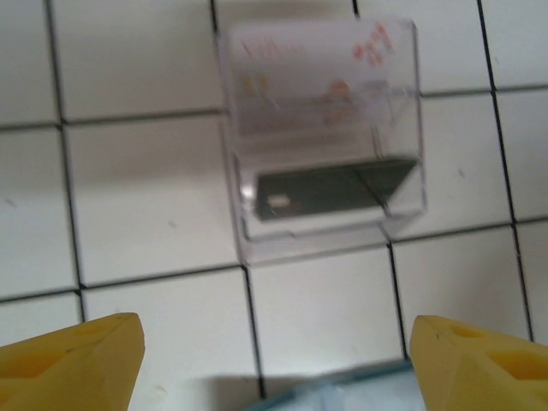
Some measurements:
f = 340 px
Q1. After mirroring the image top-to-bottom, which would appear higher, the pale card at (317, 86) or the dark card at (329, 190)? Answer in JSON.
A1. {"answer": "the dark card"}

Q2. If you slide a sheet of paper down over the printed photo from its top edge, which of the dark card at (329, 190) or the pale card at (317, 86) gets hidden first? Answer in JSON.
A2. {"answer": "the pale card"}

